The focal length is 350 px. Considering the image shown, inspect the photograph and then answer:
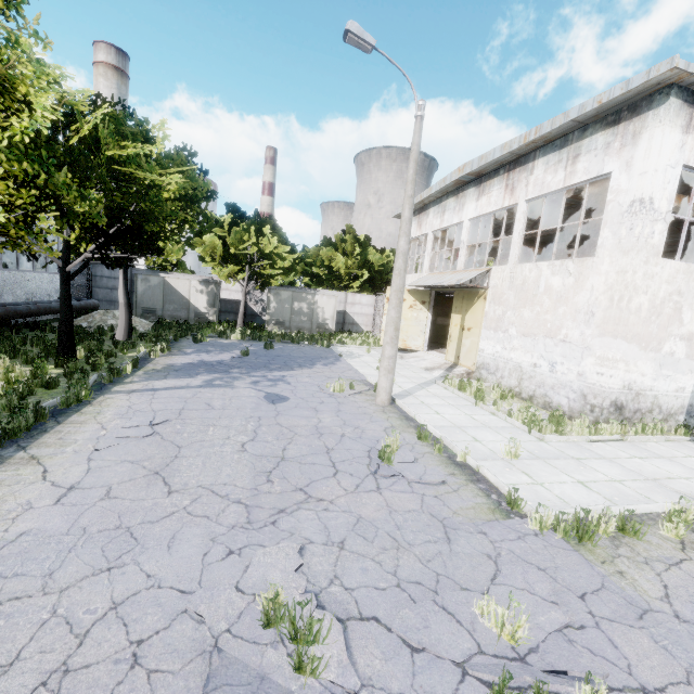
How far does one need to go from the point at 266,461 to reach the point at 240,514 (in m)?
1.63

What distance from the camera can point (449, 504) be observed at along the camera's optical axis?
5809mm

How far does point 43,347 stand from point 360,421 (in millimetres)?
12178

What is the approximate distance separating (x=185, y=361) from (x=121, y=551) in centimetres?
1074

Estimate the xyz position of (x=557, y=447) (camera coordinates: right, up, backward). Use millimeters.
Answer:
(5485, -2608, -9023)

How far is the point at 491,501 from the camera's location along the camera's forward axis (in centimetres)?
605

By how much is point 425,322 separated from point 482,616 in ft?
62.6

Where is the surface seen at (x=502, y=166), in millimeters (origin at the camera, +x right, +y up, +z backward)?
(7273, 8439, -16219)

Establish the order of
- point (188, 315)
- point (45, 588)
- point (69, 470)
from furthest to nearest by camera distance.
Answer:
point (188, 315) > point (69, 470) > point (45, 588)

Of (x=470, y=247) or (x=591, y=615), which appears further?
(x=470, y=247)

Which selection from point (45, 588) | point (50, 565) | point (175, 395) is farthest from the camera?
point (175, 395)

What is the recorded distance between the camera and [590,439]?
31.4 feet

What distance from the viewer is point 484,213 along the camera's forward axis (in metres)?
17.0

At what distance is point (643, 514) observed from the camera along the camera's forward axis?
6.18 metres

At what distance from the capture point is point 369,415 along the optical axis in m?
9.84

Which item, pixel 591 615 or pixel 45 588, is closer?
pixel 45 588

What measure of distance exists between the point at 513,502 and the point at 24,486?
754cm

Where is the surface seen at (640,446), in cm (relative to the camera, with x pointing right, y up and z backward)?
(831, -281, -983)

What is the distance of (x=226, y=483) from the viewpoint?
571cm

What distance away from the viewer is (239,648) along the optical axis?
312cm

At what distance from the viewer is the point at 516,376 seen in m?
14.1

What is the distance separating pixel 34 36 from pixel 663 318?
686 inches
